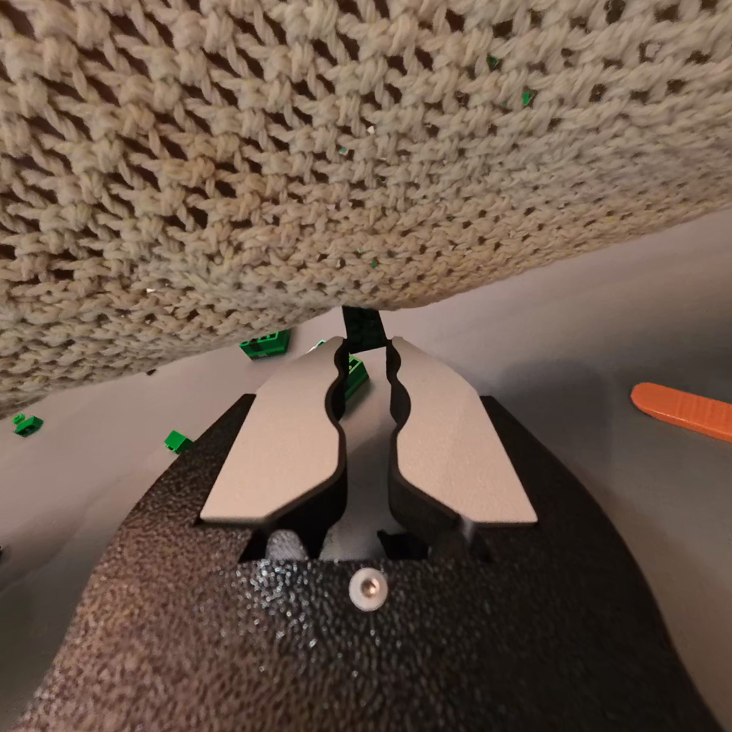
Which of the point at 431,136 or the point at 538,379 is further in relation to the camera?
the point at 538,379

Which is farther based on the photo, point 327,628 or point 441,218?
point 441,218

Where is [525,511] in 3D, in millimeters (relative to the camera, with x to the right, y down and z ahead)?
(32, 29, 65)

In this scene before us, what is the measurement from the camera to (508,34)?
66 mm

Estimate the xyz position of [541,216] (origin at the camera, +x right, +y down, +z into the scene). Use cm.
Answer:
(4.9, -4.2, 9.0)

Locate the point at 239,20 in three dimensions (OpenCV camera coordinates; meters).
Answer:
(-0.024, -0.066, 0.061)

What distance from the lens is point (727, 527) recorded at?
11.6 cm

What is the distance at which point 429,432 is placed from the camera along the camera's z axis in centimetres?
8.2

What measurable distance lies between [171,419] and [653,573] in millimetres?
279

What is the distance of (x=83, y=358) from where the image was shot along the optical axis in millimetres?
95

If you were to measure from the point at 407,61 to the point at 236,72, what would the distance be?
3.5cm

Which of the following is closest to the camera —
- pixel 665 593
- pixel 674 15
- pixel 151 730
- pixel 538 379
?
pixel 151 730

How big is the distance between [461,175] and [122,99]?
0.237 feet

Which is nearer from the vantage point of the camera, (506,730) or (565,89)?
(506,730)

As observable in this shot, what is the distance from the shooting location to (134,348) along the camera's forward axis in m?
0.096

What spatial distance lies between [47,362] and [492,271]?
13.9cm

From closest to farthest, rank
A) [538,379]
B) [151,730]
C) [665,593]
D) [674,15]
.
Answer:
[151,730] → [674,15] → [665,593] → [538,379]

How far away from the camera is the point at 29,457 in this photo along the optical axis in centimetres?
26.5

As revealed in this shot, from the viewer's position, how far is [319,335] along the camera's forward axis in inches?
9.99

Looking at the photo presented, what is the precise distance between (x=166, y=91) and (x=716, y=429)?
0.208m

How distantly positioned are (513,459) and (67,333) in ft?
0.392

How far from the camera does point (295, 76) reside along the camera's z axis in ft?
0.219

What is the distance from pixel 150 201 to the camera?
0.243ft
